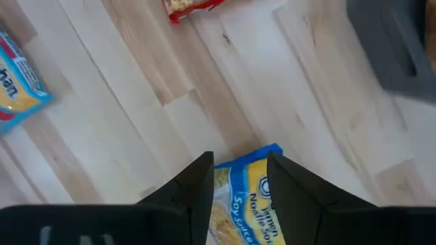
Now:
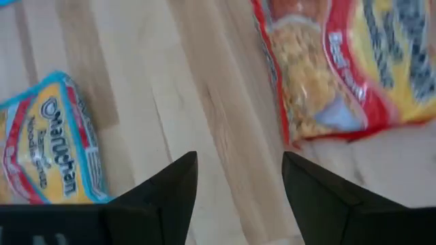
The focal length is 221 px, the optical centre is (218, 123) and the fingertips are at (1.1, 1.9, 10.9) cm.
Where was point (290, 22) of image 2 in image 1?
out of view
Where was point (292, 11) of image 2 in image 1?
out of view
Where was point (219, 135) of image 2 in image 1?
[122, 27]
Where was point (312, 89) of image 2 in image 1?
out of view
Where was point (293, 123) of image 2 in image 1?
[166, 1]
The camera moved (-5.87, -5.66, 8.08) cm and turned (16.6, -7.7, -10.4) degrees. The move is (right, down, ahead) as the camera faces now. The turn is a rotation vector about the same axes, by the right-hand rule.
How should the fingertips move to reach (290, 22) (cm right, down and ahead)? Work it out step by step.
In image 1: out of view, so can't triangulate
Depth by eye ≈ 16.9 cm
Right of the camera = (x - centre x) × depth / focal length = (290 - 218) × 16.9 / 221 = 5.5 cm
Down from the camera = (y - centre y) × depth / focal length = (22 - 123) × 16.9 / 221 = -7.7 cm
Offset = (right, down, depth) - fingertips = (5.5, -7.7, 16.9) - (1.1, 1.9, 10.9) = (4.4, -9.6, 6.0) cm
Between the fingers? no
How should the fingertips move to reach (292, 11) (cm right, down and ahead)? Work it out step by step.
In image 1: out of view, so can't triangulate
Depth by eye ≈ 16.9 cm
Right of the camera = (x - centre x) × depth / focal length = (292 - 218) × 16.9 / 221 = 5.7 cm
Down from the camera = (y - centre y) × depth / focal length = (11 - 123) × 16.9 / 221 = -8.6 cm
Offset = (right, down, depth) - fingertips = (5.7, -8.6, 16.9) - (1.1, 1.9, 10.9) = (4.6, -10.5, 6.0) cm
Between the fingers? no
